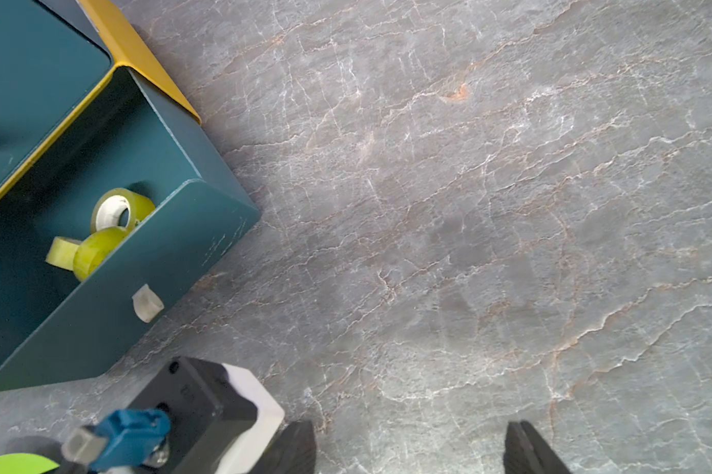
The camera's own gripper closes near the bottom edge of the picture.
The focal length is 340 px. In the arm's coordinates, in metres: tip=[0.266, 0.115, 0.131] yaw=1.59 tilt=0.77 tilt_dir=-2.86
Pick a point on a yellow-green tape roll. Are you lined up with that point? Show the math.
Yellow-green tape roll: pixel (104, 240)
Spot straight below the gripper: (456, 394)
Error right in the picture ≈ -0.245 m
Error up in the picture ≈ 0.094 m
Picture right, in the arm's axes = (cos(yaw), sin(yaw)) = (cos(1.59), sin(1.59)) = (-0.019, 1.000)
Picture up, in the arm's axes = (-sin(yaw), cos(yaw)) = (-1.000, -0.019)
Move = error right × picture right + error up × picture up = -0.245 × (-0.019, 1.000) + 0.094 × (-1.000, -0.019) = (-0.089, -0.247) m
New position = tip + move = (0.266, 0.115) + (-0.089, -0.247) = (0.177, -0.132) m
Distance to move = √((-0.089)² + (-0.247)²) = 0.263 m
Lined up (within 0.02 m)? 0.263 ≥ 0.02, so no
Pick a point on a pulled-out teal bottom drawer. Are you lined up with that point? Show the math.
Pulled-out teal bottom drawer: pixel (60, 326)
Spot straight below the gripper: (456, 394)
Error right in the picture ≈ -0.244 m
Error up in the picture ≈ 0.037 m
Picture right, in the arm's axes = (cos(yaw), sin(yaw)) = (cos(1.59), sin(1.59)) = (-0.019, 1.000)
Picture up, in the arm's axes = (-sin(yaw), cos(yaw)) = (-1.000, -0.019)
Move = error right × picture right + error up × picture up = -0.244 × (-0.019, 1.000) + 0.037 × (-1.000, -0.019) = (-0.032, -0.245) m
New position = tip + move = (0.266, 0.115) + (-0.032, -0.245) = (0.234, -0.130) m
Distance to move = √((-0.032)² + (-0.245)²) = 0.247 m
Lined up (within 0.02 m)? 0.247 ≥ 0.02, so no
